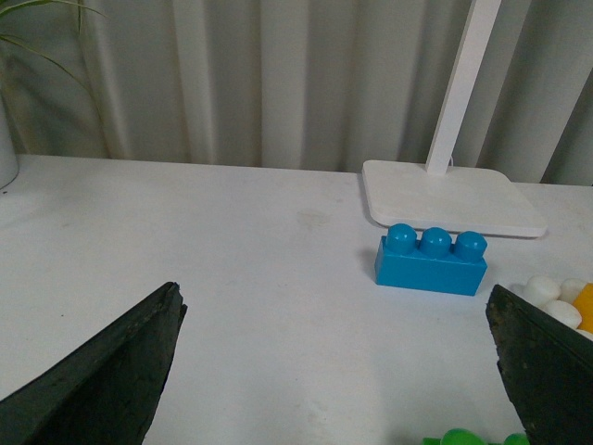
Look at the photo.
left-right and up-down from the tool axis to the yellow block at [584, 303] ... right by 238 mm, down by 147 mm
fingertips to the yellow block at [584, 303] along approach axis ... 161 mm
